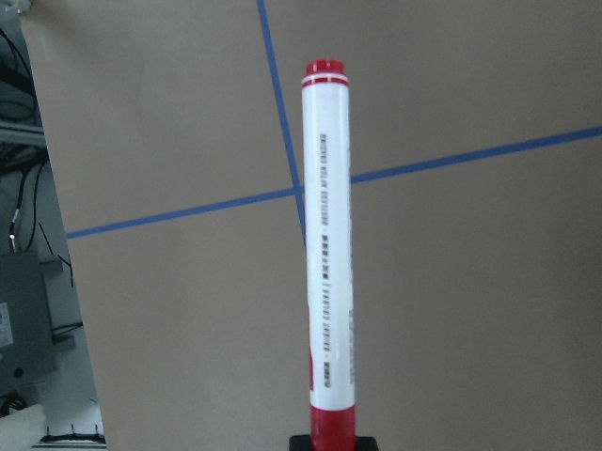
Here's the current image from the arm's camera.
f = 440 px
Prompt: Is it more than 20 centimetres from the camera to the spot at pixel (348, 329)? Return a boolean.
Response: False

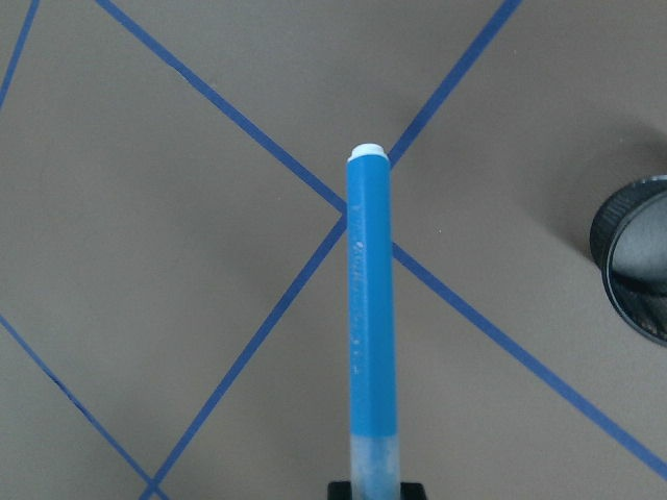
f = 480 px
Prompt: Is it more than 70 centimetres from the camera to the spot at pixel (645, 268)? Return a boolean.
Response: False

